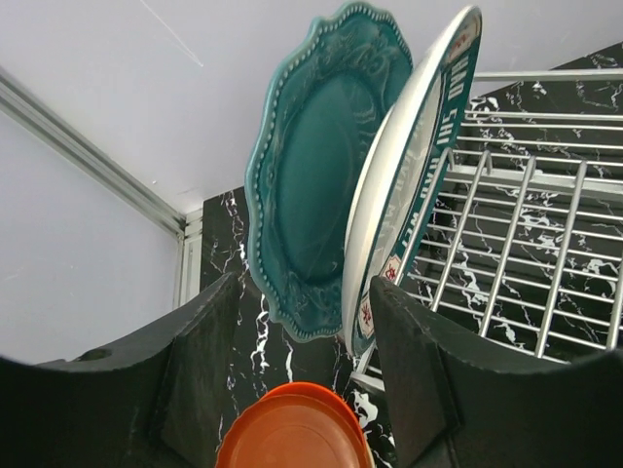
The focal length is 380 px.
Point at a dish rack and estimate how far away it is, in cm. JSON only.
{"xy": [518, 262], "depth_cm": 45.1}
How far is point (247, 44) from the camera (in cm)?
48.0
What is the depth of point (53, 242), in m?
0.487
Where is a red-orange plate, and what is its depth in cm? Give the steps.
Position in the image: (297, 431)
Edges: (229, 431), (354, 431)
Span in pixels = 354 - 229 = 125 px
True span ~ 14.3 cm
Depth = focal length * true span / span in pixels = 380 * 14.3 / 125 = 43.5 cm
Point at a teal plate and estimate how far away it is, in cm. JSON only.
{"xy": [332, 93], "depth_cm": 21.5}
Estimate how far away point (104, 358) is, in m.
0.069
